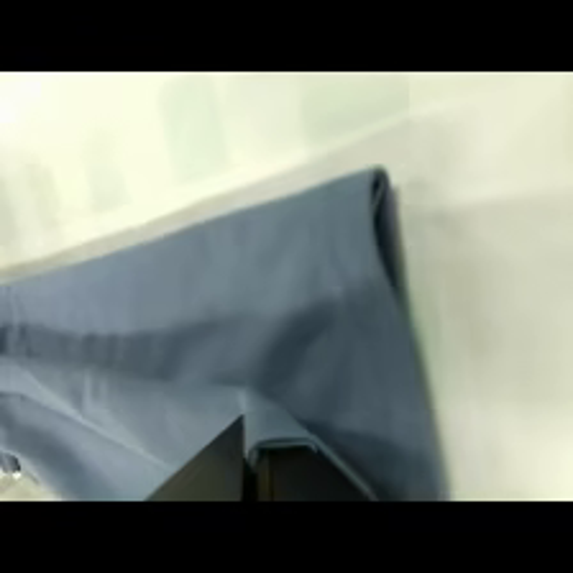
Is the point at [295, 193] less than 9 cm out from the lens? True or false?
false
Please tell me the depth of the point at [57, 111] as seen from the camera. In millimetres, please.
Along the camera's viewing axis, the point at [57, 111] is 311 mm out.
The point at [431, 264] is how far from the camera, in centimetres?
The point at [431, 264] appears at a camera distance of 16.5 cm.
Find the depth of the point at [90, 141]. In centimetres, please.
The z-distance from the camera to the point at [90, 141] is 29.3 cm.
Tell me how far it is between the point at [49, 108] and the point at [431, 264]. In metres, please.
The segment joining the point at [49, 108] and the point at [431, 264] has a length of 0.240 m.
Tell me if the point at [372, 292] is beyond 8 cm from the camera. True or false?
true
